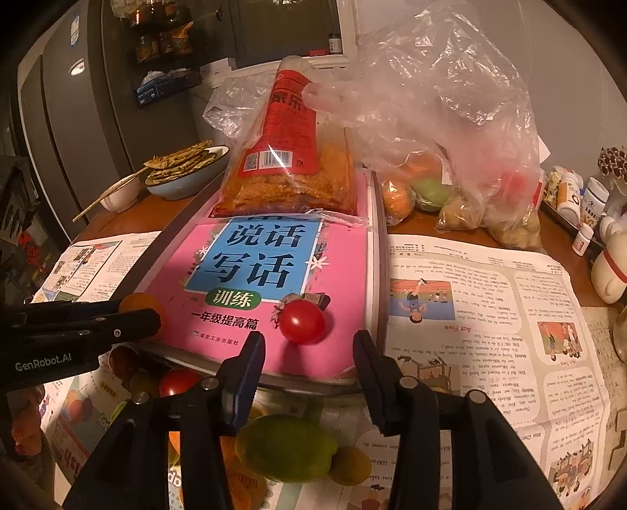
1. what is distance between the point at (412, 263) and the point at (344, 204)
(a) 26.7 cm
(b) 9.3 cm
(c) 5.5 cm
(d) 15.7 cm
(b) 9.3 cm
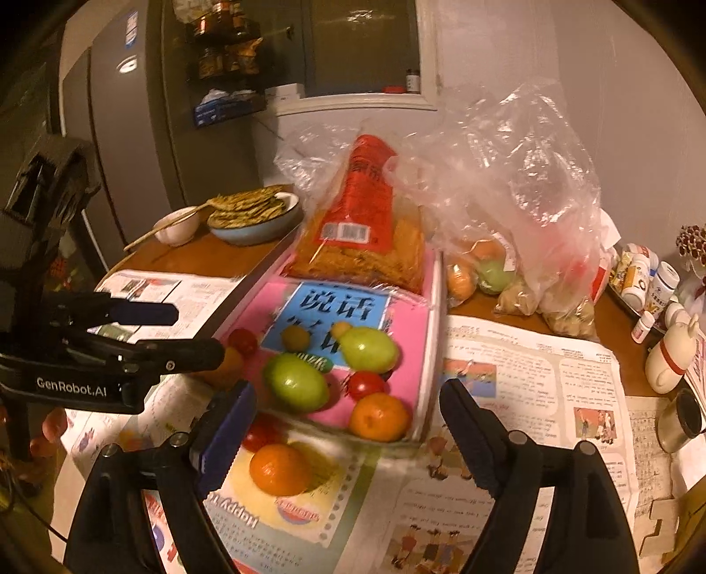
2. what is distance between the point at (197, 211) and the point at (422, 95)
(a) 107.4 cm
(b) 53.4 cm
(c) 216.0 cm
(a) 107.4 cm
